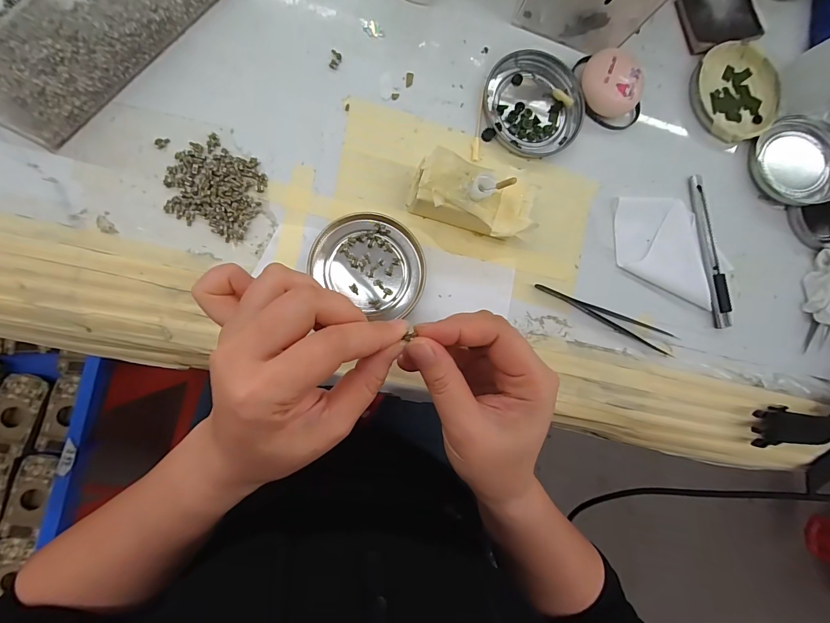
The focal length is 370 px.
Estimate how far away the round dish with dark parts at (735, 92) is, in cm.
31.6
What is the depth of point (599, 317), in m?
0.288
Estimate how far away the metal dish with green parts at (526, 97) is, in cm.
28.5
